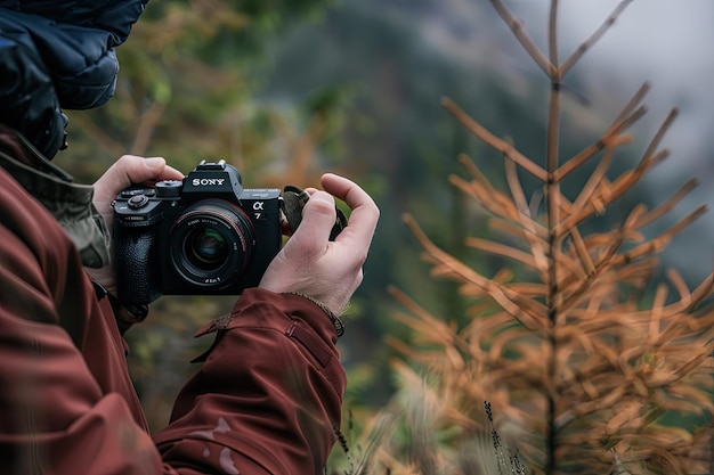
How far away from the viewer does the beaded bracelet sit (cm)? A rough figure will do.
98 cm.
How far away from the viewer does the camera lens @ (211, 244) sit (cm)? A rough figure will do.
107 cm.
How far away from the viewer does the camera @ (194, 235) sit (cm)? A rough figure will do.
108 cm.
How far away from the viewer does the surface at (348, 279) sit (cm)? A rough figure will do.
101 cm.
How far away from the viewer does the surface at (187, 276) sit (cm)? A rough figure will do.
107 cm.
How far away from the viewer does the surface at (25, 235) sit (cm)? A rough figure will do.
81 cm.
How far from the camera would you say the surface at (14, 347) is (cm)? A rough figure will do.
78 cm.
